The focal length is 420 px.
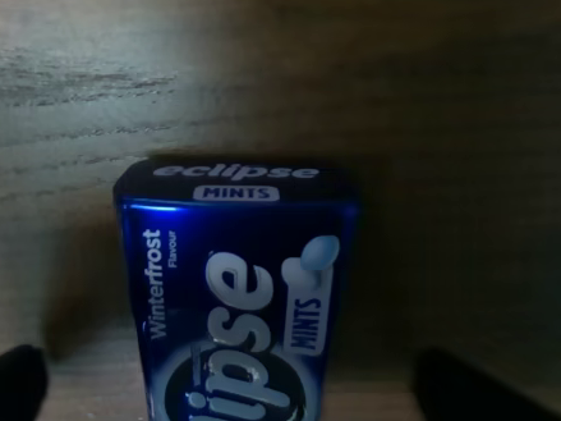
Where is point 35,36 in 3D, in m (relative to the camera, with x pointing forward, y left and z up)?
(0.071, 0.044, 0.031)

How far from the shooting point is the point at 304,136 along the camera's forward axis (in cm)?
8.2

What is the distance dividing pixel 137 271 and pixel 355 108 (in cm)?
5.0

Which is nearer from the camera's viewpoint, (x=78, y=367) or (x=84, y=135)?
(x=84, y=135)

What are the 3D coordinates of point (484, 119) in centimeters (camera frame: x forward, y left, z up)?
(8.5, -3.9, 1.7)

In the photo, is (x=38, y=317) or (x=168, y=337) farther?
(x=38, y=317)

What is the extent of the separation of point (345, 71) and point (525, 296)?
6.7cm

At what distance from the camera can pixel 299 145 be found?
3.27 inches

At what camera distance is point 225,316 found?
7.0 centimetres

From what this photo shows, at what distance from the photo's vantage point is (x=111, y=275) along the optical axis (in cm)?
9.0

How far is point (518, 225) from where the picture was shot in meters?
0.094

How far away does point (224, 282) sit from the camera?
0.222ft

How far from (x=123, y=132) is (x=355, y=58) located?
0.150 ft

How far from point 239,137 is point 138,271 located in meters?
0.032

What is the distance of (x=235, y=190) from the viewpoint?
67 mm

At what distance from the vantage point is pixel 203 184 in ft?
0.228

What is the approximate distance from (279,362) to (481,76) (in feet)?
0.211

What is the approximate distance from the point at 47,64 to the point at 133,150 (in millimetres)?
21

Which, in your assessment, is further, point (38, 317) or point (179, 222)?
point (38, 317)

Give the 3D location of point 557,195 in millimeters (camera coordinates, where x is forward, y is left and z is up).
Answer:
(92, -57, 3)

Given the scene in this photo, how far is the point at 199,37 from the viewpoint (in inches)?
2.90
